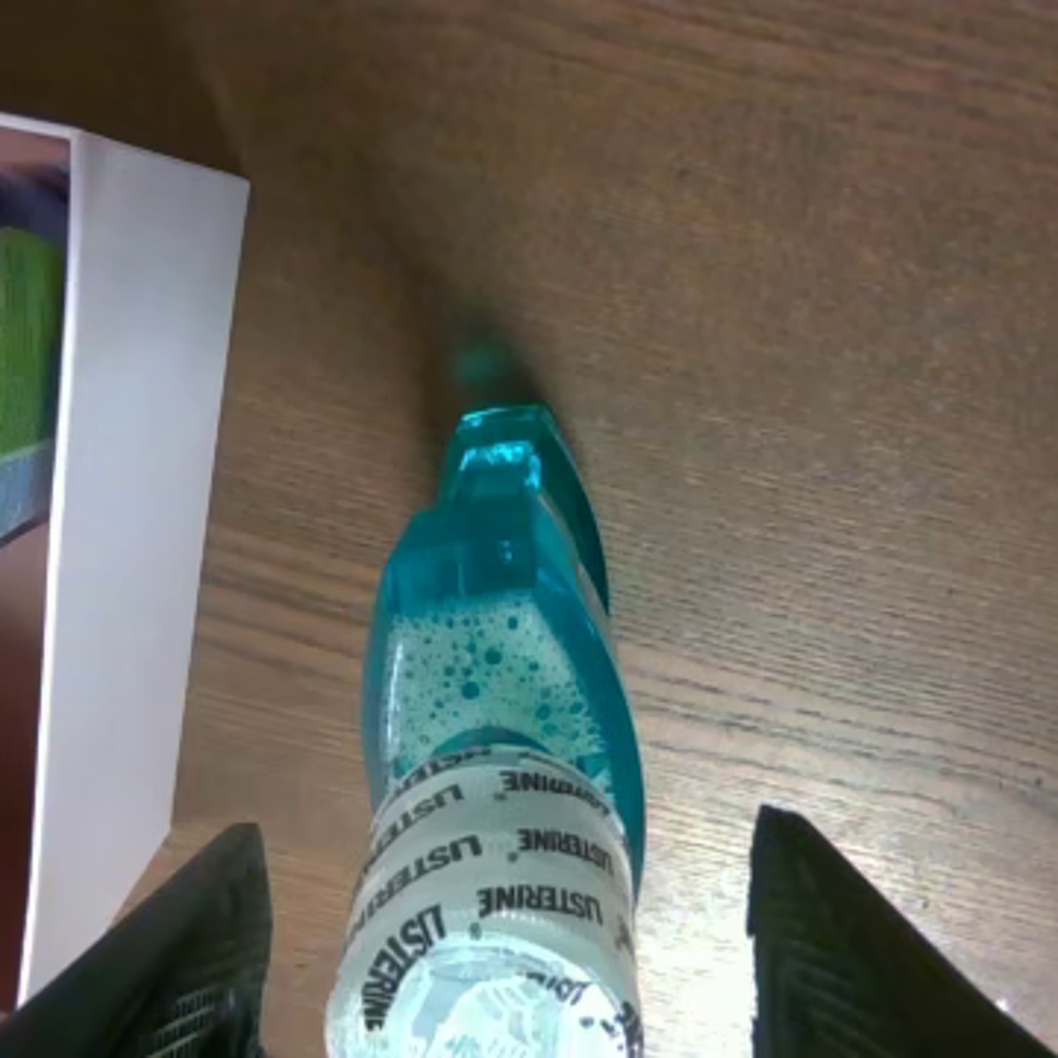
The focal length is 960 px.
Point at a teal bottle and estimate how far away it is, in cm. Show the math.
Position in the image: (492, 662)
Edges: (369, 663), (609, 636)
Span in the image = sqrt((609 - 369)^2 + (663 - 636)^2) = 242 px
Actual span: about 3.3 cm
Distance = focal length * actual span / span in the image = 960 * 3.3 / 242 = 13.1 cm
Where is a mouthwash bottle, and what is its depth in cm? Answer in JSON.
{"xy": [536, 900], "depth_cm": 7.9}
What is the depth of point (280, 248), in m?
0.24
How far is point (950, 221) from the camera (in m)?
0.23
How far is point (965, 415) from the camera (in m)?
0.24
